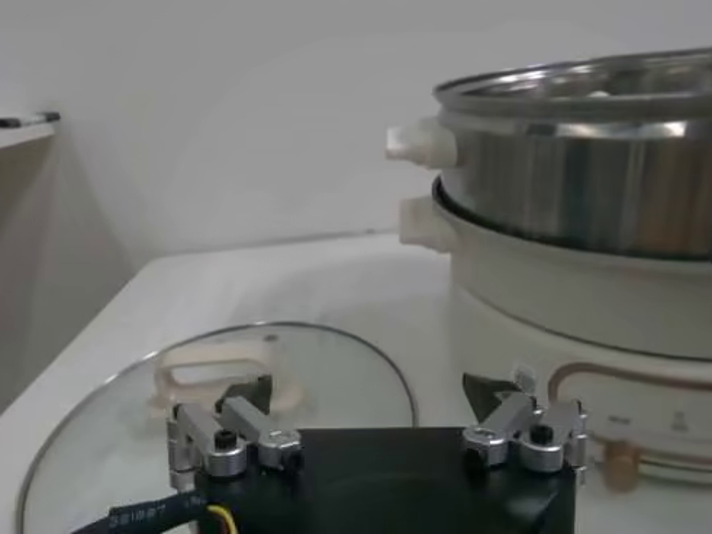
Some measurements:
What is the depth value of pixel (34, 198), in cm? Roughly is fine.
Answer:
Close to 68 centimetres.
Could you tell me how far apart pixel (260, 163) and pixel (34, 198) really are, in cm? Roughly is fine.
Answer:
About 34 centimetres apart.
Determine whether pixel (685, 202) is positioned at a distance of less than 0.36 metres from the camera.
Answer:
Yes
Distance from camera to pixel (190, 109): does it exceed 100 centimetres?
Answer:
No
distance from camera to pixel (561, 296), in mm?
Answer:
Roughly 262 millimetres.
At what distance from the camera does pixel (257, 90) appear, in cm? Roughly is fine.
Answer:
I'd say 63 centimetres.
